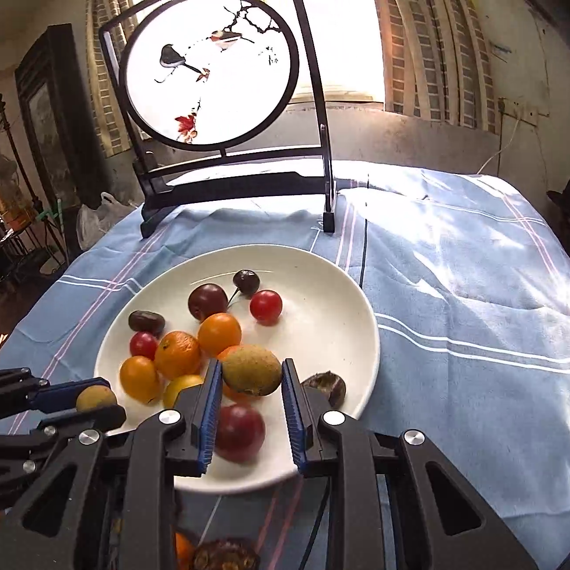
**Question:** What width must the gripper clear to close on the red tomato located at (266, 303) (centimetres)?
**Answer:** 3 cm.

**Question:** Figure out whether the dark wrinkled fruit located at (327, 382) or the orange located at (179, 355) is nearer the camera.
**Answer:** The dark wrinkled fruit.

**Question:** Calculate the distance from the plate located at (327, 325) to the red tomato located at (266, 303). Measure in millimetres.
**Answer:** 59 mm.

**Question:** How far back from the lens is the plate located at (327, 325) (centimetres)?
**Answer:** 24 cm.

